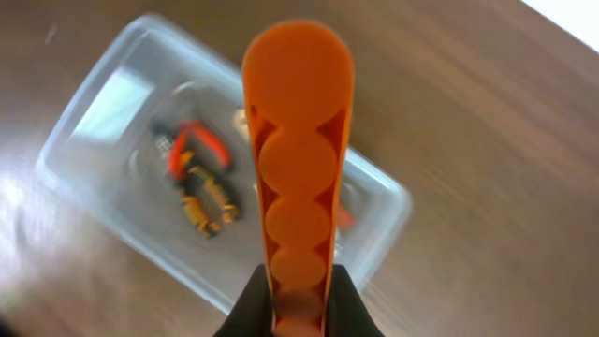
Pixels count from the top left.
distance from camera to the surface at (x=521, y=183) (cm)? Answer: 35.7 centimetres.
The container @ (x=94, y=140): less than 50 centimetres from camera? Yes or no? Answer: Yes.
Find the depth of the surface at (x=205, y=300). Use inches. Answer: 14.6 inches.
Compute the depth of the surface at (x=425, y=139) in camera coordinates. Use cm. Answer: 36.7 centimetres.
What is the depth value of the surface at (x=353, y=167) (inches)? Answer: 14.4 inches.
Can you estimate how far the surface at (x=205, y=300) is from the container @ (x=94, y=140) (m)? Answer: 0.226 metres.
